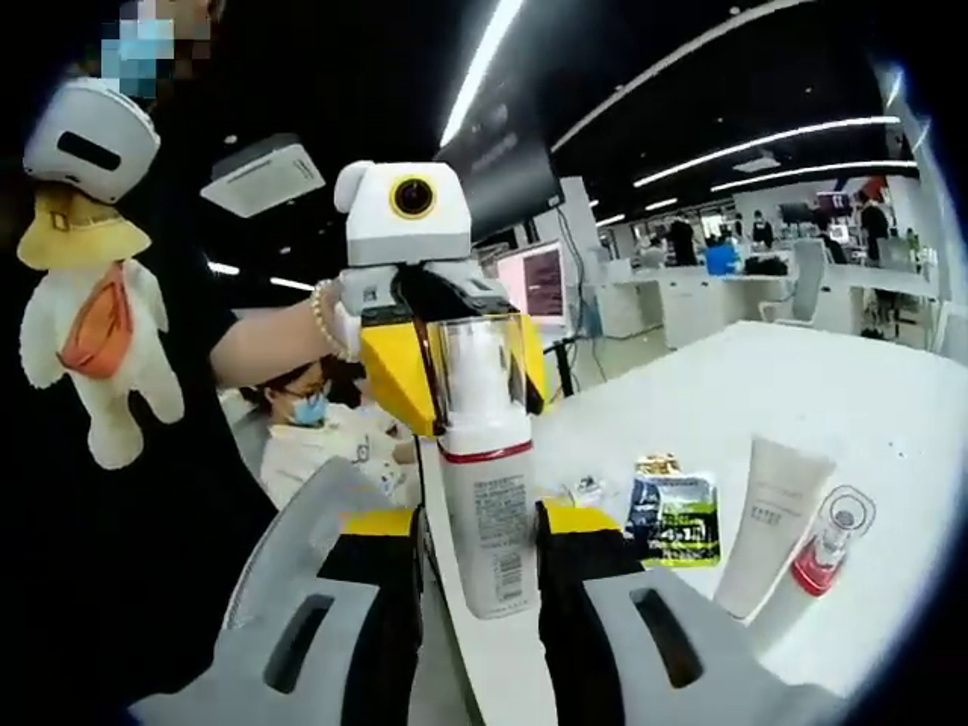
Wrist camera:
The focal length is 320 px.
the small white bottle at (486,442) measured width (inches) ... 1.1
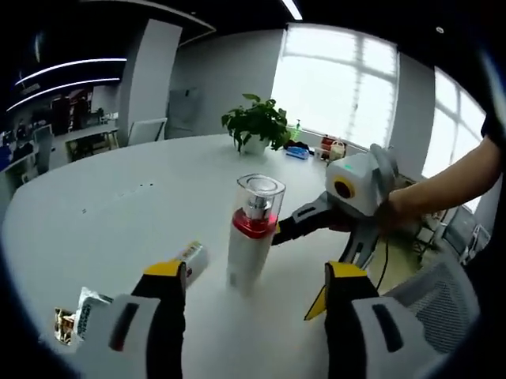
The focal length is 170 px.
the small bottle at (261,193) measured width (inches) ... 1.6
